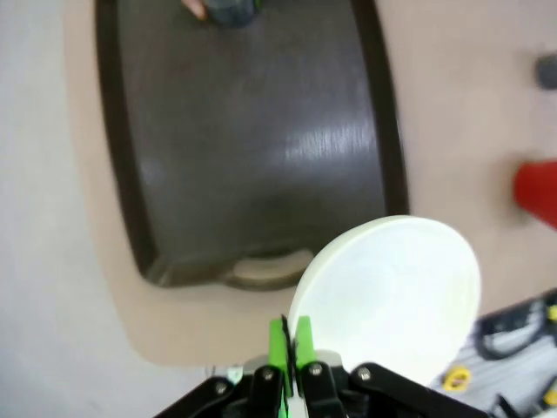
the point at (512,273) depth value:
38 cm.
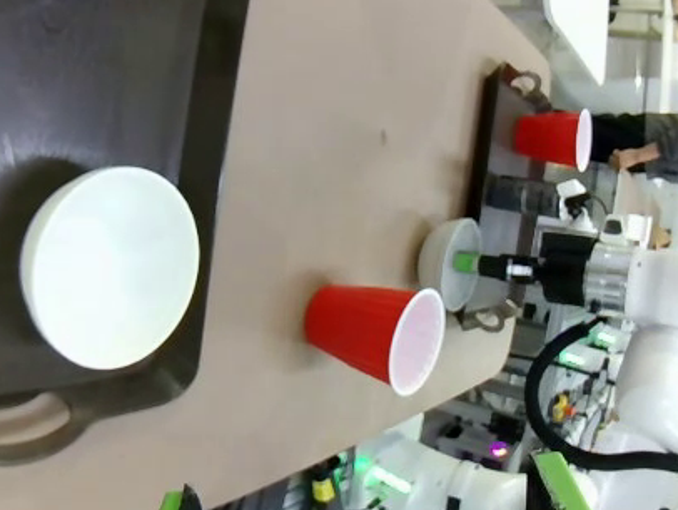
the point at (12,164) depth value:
32 cm.
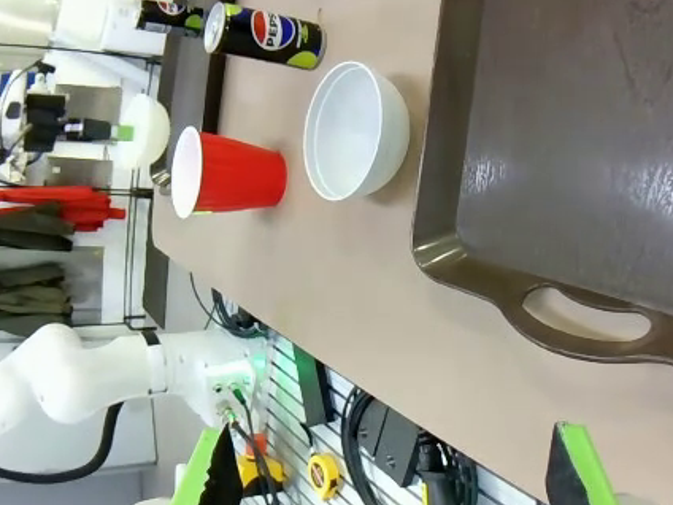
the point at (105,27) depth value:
338 cm.
